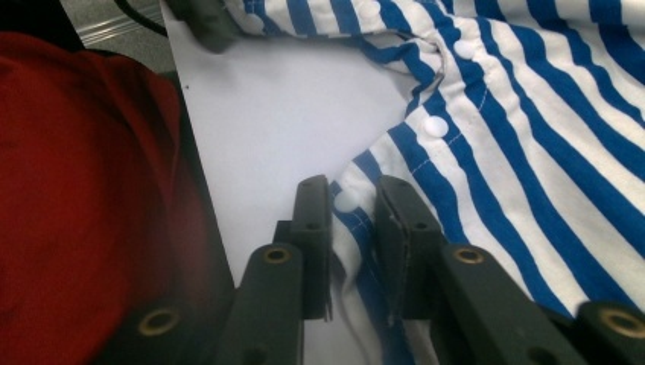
nearer item, point (384, 93) vs point (489, 199): point (489, 199)
camera range to point (379, 196): 87 mm
point (295, 76)/point (136, 204) farther from lens: point (136, 204)
camera depth of point (525, 201): 93 mm
distance camera to point (263, 142): 135 mm
